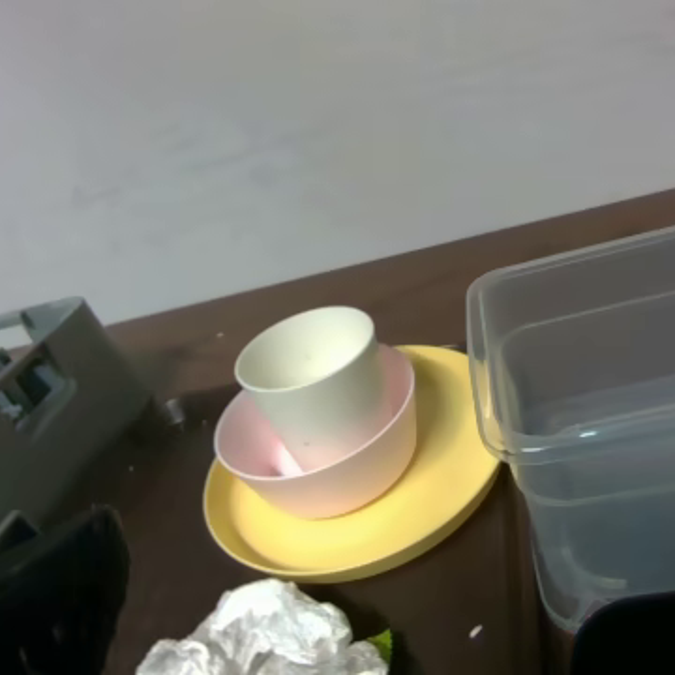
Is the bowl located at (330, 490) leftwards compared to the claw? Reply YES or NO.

YES

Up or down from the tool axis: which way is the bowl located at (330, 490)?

down

